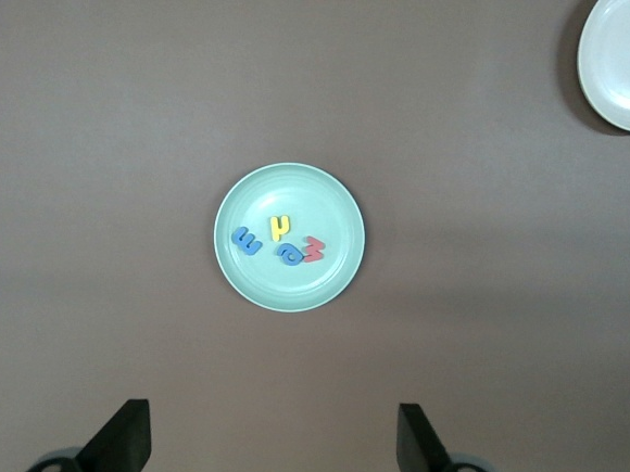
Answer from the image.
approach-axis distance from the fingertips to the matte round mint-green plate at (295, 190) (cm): 41.6
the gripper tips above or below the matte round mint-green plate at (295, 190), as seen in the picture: below
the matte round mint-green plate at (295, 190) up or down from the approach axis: up
